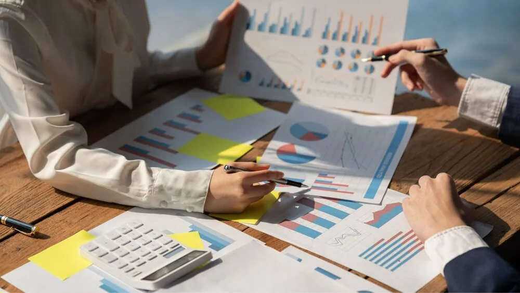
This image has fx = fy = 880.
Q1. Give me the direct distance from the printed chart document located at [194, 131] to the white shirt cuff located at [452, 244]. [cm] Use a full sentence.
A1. The white shirt cuff located at [452, 244] lies at a distance from the printed chart document located at [194, 131] of about 48 cm.

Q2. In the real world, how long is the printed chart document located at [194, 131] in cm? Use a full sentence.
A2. A ruler laid along the printed chart document located at [194, 131] would read about 30 cm.

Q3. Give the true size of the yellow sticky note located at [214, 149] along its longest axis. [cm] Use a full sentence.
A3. Judging from the image, the yellow sticky note located at [214, 149] is about 11 cm long.

